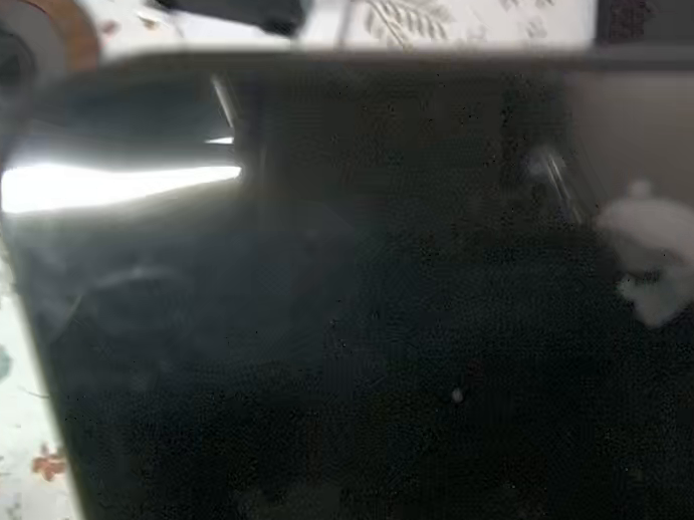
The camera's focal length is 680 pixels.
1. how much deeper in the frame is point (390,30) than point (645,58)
It's 25 centimeters farther away.
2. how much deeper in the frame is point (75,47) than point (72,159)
It's 29 centimeters farther away.
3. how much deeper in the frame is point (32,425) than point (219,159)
It's 28 centimeters farther away.
